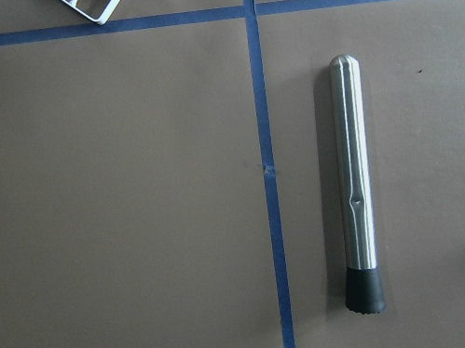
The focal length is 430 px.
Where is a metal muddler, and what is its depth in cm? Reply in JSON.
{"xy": [364, 299], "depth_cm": 34.8}
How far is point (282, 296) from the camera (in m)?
0.37
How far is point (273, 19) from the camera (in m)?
0.36
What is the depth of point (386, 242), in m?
0.37
